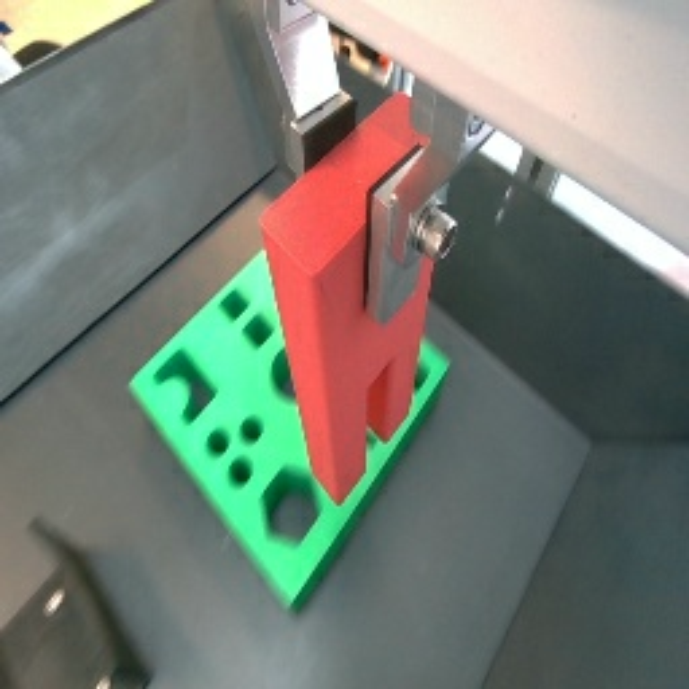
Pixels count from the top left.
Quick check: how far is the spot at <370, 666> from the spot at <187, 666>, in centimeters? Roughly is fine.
16 cm
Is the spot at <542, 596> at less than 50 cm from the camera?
yes
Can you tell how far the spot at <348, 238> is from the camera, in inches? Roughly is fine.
5 in
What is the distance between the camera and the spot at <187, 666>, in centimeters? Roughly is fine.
36 cm
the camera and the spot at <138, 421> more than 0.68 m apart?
no
